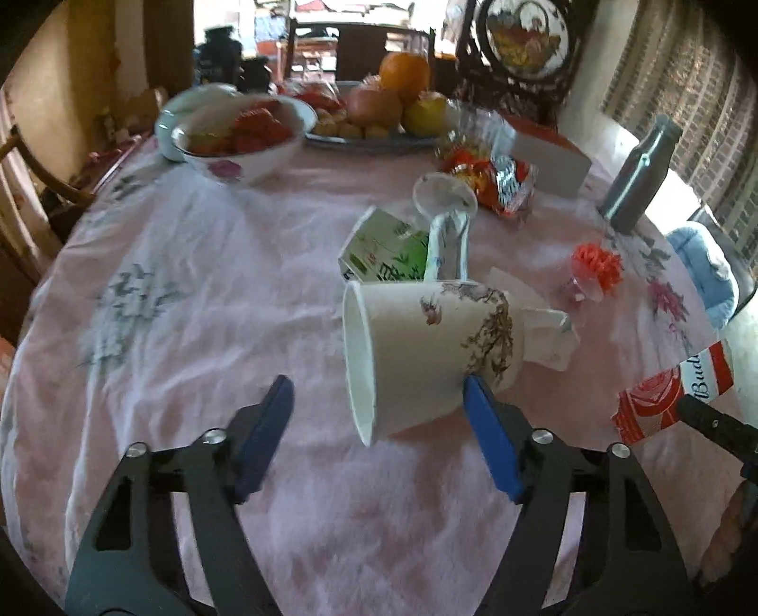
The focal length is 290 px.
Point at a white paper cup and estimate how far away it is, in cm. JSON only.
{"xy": [414, 339], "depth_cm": 10.6}
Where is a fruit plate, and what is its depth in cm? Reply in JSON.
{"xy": [396, 144], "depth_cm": 31.6}
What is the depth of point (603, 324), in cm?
21.4
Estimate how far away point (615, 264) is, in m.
0.200
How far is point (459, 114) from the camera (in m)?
0.264
